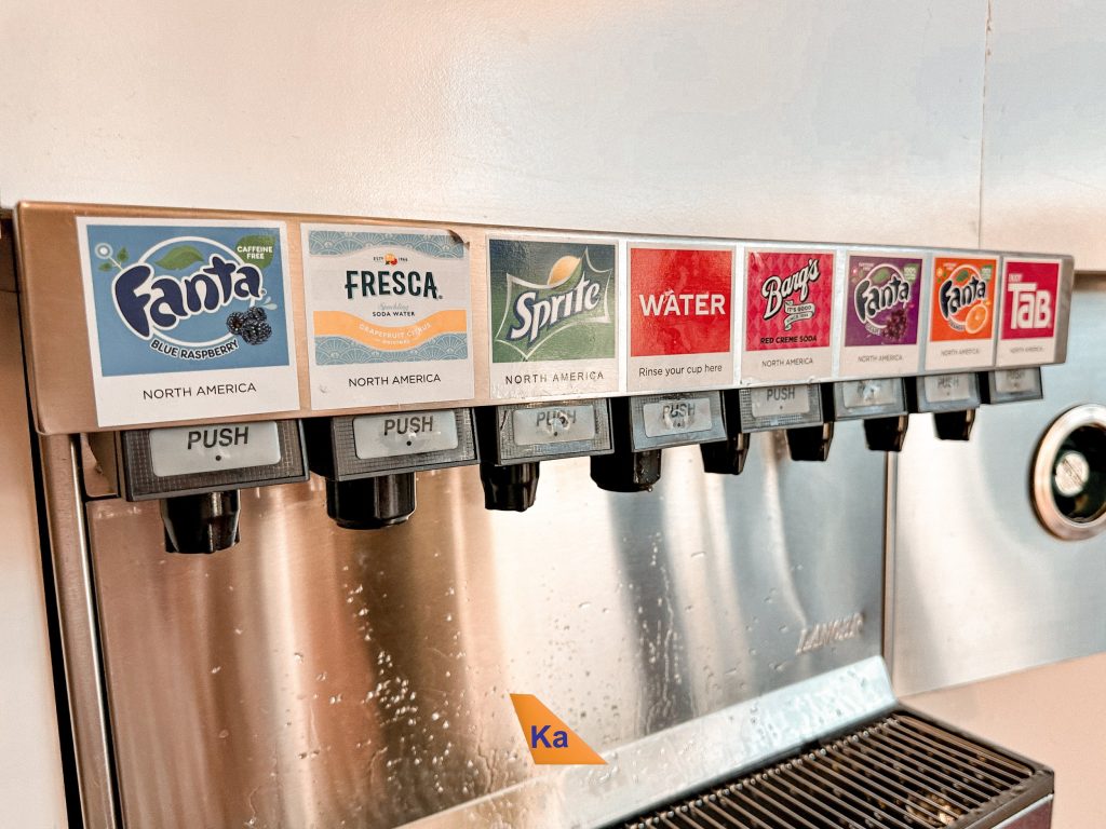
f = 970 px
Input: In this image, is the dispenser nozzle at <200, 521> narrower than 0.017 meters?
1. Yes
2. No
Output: 2
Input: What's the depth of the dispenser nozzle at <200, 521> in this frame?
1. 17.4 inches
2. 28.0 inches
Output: 1
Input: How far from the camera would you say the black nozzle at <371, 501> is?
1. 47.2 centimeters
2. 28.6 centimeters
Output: 1
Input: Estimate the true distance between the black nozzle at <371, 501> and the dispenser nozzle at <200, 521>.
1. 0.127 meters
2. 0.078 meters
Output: 2
